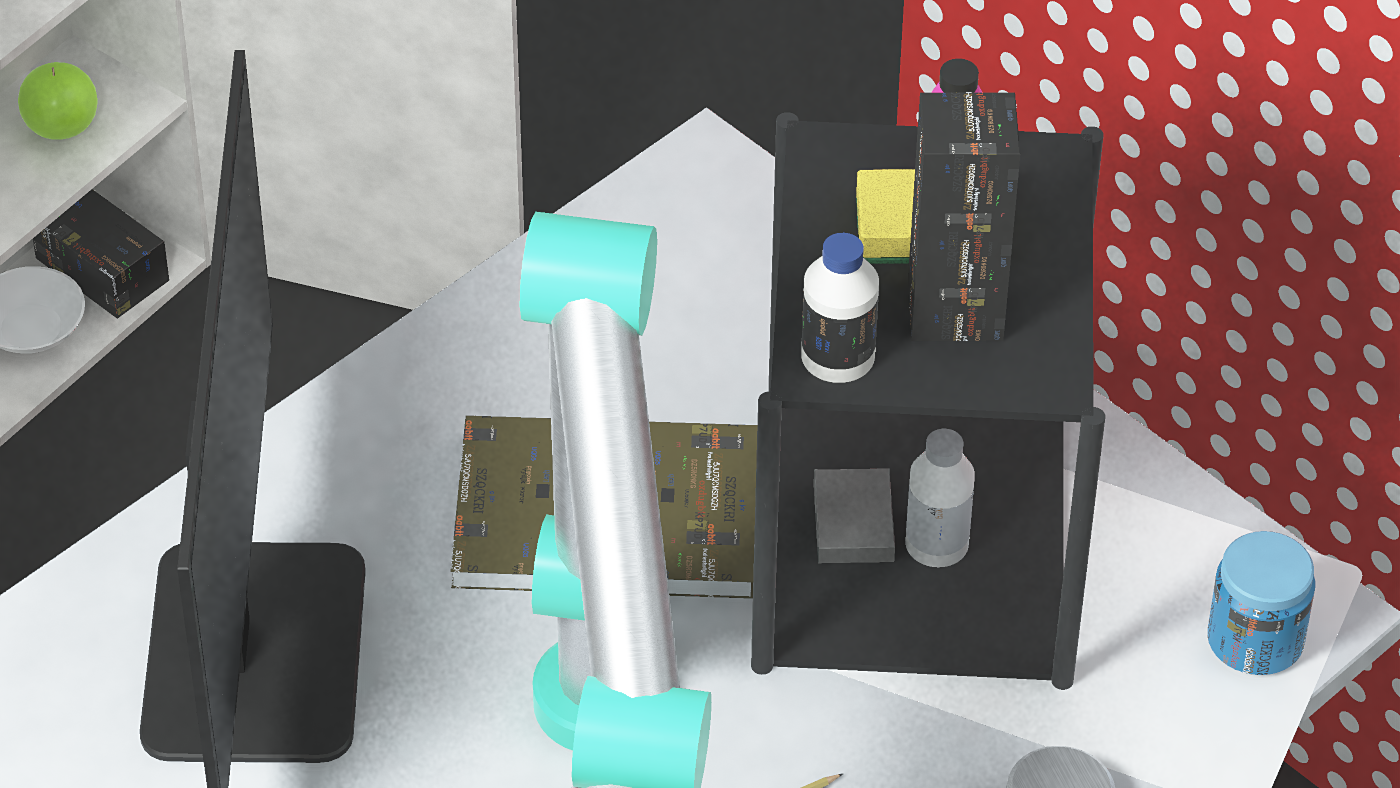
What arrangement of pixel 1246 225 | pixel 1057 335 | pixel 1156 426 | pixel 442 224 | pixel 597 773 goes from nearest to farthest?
pixel 597 773 → pixel 1057 335 → pixel 1246 225 → pixel 1156 426 → pixel 442 224

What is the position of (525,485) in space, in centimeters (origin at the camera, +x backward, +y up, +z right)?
(-353.4, -7.6, -14.5)

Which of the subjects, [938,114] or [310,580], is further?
[310,580]

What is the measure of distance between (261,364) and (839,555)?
19.59 inches

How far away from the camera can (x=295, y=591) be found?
11.398 feet

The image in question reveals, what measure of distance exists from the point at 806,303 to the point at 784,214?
0.17 m

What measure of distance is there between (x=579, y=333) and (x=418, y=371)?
0.68 m

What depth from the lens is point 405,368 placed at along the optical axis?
3.65 meters

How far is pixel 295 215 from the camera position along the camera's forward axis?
15.088 ft

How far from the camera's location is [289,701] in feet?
11.15

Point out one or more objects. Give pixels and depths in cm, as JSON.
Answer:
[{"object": "monitor", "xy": [233, 585], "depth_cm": 323.6}, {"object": "box", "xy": [963, 215], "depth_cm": 312.8}]

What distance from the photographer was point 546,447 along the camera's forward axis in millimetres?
3562

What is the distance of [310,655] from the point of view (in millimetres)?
3431

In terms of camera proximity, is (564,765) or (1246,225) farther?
(1246,225)

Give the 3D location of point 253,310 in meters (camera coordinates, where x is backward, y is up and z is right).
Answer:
(-3.367, 0.066, -0.354)

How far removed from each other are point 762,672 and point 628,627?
50.5 cm

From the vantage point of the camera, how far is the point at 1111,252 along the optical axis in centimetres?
400.6

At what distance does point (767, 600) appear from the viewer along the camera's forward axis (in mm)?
3361
